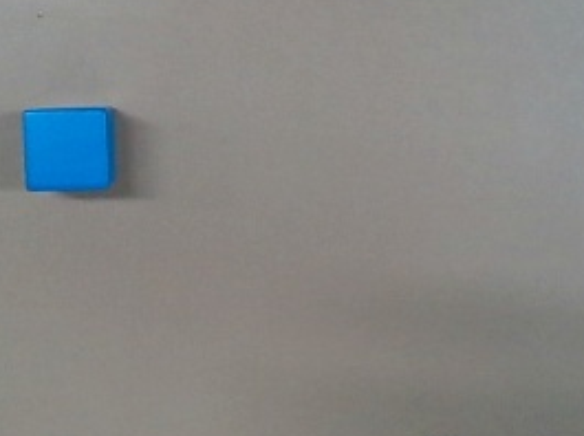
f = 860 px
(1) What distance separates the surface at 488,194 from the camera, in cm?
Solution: 58
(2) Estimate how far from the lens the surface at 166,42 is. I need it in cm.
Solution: 54
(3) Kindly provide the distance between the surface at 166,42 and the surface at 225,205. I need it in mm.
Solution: 114
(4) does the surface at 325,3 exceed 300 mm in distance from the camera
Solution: yes
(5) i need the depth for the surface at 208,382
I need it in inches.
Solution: 23
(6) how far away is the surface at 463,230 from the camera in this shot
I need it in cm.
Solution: 58
